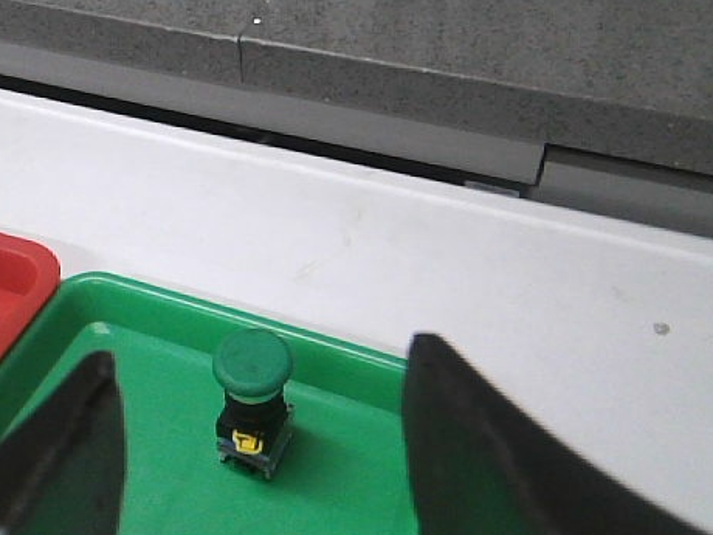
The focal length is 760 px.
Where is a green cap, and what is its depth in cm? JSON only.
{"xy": [253, 363], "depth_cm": 35.9}
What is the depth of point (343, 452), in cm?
40.9
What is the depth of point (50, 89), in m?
0.683
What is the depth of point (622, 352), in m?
0.454
